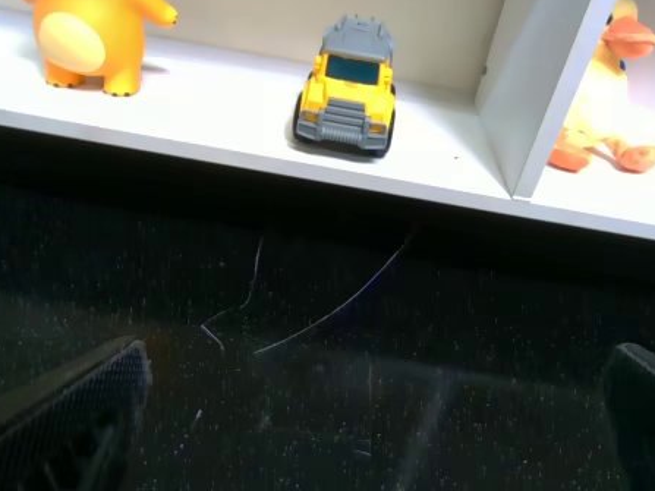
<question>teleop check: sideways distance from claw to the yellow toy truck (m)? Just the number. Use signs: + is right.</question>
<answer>-0.014</answer>
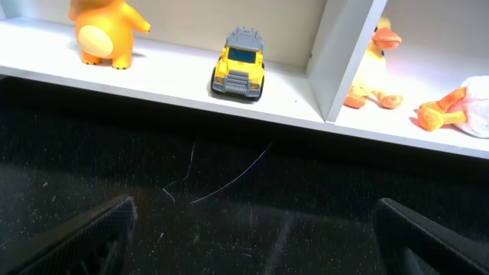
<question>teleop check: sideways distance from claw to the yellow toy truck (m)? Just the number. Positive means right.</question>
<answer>-0.015</answer>
